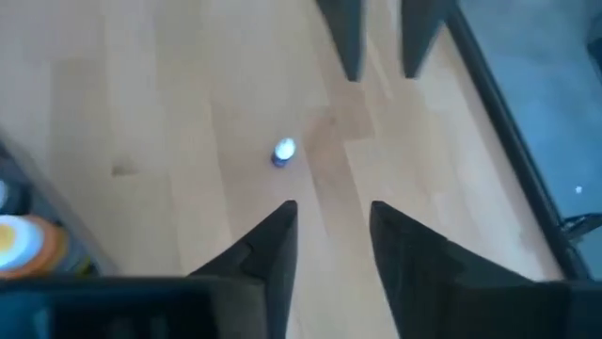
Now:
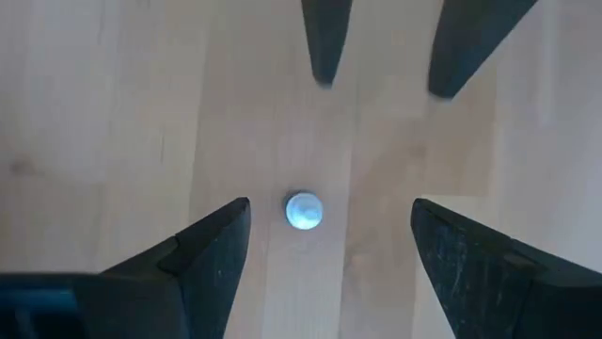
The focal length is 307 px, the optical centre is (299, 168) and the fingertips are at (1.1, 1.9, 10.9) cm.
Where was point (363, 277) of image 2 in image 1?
[324, 181]
